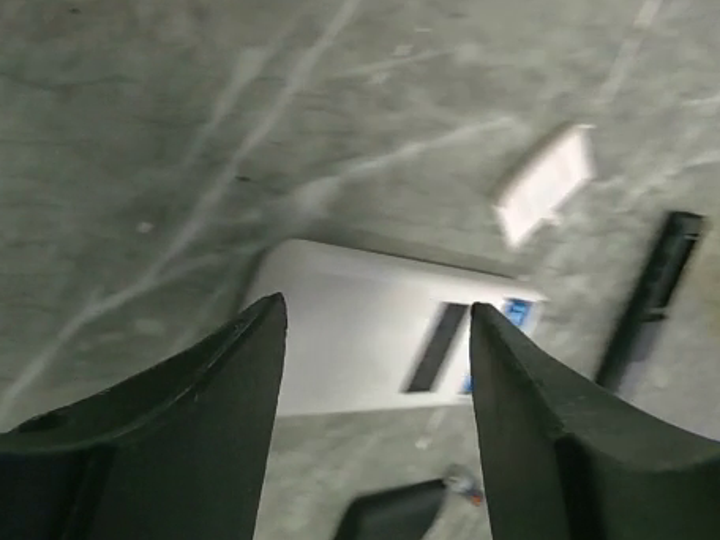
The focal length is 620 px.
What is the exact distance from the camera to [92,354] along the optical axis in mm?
163

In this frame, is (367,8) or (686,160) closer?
(367,8)

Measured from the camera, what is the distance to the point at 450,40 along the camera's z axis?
0.594 feet

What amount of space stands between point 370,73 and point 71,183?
8.1cm

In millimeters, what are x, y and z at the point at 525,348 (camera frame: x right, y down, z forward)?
(30, 14, 110)

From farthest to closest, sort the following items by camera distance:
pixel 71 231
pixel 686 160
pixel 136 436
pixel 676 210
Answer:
pixel 676 210, pixel 686 160, pixel 71 231, pixel 136 436

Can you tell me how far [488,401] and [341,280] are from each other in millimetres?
73

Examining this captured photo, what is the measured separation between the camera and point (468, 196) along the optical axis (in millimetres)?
218

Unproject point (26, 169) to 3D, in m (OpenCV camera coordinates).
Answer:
(-0.070, -0.021, 0.133)

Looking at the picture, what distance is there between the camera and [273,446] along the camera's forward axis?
0.723ft

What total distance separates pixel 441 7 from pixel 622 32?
9.5 centimetres

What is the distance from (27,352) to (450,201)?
134 millimetres

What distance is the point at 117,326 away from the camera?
163 millimetres

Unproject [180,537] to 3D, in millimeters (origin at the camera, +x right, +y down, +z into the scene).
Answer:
(-23, 35, 84)

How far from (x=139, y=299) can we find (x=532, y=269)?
16.7 cm

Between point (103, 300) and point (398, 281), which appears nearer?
point (103, 300)

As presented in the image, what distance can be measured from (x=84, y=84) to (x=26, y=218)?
0.03 m

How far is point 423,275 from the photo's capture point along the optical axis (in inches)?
7.86

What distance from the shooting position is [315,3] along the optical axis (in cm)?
15.2

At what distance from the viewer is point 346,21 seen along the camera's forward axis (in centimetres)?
15.9

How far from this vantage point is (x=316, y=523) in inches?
10.19

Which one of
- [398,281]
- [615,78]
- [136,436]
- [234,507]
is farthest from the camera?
[615,78]

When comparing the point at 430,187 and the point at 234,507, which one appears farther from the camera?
the point at 430,187
